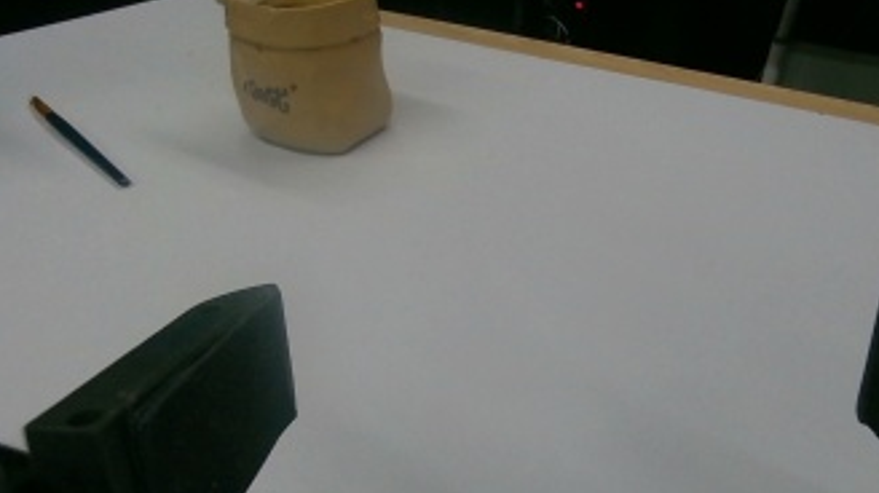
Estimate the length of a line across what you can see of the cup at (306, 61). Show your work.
Actual size ≈ 7.9 cm
Endpoints: (230, 69), (380, 54)
Size in pixels = √((380 - 230)² + (69 - 54)²) = 151 px
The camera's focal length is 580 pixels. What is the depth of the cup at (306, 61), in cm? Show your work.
Distance from the camera = focal length · actual size / size in pixels = 580 · 7.9 / 151 = 30.3 cm
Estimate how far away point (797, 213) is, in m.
0.280
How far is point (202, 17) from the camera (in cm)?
51.7
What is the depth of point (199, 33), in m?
0.482
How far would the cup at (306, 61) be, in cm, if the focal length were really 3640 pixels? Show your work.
Distance from the camera = focal length · actual size / size in pixels = 3640 · 7.9 / 151 = 190.4 cm
